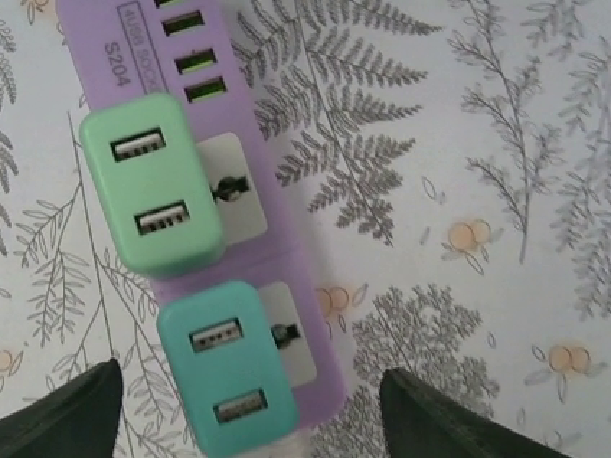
How wide does the light green plug located at <146, 186> measure?
(1) 4.7 cm
(2) 2.5 cm
-> (2)
Please, the length of the teal plug located at <225, 373>?
(1) 7.3 cm
(2) 4.3 cm
-> (2)
Let's figure out how wide the teal plug located at <225, 373> is.
(1) 10.0 cm
(2) 19.4 cm
(3) 2.6 cm
(4) 5.1 cm
-> (3)
How far is the teal plug located at <225, 373> from where the picture was taken?
(1) 14.1 cm
(2) 24.7 cm
-> (1)
distance from camera to the light green plug located at <146, 186>?
(1) 13.2 cm
(2) 7.3 cm
-> (1)
What's your best estimate of how long the light green plug located at <146, 186> is?
(1) 6.9 cm
(2) 4.2 cm
-> (2)
